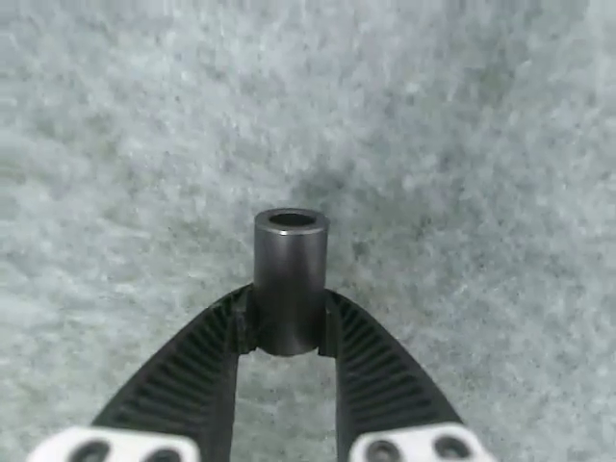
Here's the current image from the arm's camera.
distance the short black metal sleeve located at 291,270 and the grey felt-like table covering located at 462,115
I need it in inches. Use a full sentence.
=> The short black metal sleeve located at 291,270 and the grey felt-like table covering located at 462,115 are 2.9 in apart.
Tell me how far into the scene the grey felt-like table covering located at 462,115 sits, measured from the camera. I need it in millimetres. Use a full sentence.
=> The z-distance from the camera to the grey felt-like table covering located at 462,115 is 134 mm.
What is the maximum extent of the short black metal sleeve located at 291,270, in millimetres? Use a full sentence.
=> Along its longest axis, the short black metal sleeve located at 291,270 measures 40 mm.
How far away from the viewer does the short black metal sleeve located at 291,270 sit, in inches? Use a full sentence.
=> The short black metal sleeve located at 291,270 sits 4.4 in from the camera.
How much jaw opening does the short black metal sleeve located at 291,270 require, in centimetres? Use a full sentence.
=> The width across the short black metal sleeve located at 291,270 works out to 1.9 cm.
